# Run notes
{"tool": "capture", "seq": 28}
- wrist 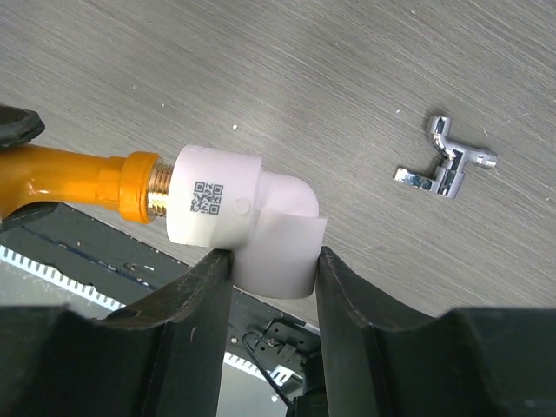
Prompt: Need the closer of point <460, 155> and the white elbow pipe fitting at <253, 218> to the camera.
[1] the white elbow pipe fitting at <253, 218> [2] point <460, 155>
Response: [1] the white elbow pipe fitting at <253, 218>

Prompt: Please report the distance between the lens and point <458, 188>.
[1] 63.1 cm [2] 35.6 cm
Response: [2] 35.6 cm

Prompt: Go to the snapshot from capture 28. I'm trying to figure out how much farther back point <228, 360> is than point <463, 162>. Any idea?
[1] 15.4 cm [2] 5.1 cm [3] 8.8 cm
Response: [1] 15.4 cm

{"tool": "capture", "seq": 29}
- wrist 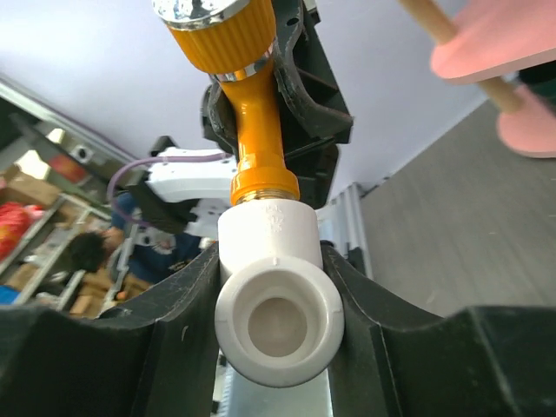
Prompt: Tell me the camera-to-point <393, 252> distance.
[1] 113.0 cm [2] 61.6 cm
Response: [2] 61.6 cm

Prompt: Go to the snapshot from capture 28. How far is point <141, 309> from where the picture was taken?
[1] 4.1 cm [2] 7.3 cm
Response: [2] 7.3 cm

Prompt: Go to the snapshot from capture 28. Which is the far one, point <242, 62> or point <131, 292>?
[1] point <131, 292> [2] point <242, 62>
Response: [1] point <131, 292>

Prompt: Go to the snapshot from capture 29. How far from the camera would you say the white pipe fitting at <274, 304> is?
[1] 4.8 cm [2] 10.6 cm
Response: [2] 10.6 cm

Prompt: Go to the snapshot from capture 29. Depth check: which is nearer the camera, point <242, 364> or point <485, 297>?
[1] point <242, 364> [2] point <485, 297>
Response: [1] point <242, 364>

